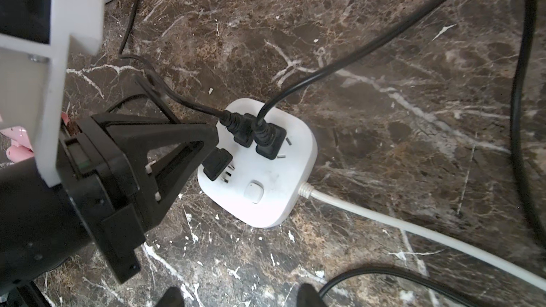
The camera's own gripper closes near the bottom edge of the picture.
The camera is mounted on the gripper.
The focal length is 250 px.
### After a 23 cm push forward along its pointing axis, is the end effector still shy of the square white power strip?
No.

### Would a 6 cm advance of the TCP along its approach vector fall short of the small black plug at x=219, y=159?
Yes.

### Align with the small black plug at x=219, y=159: left or right?
Left.

### Am I to the right of the square white power strip, meaning I should slide left?
No.

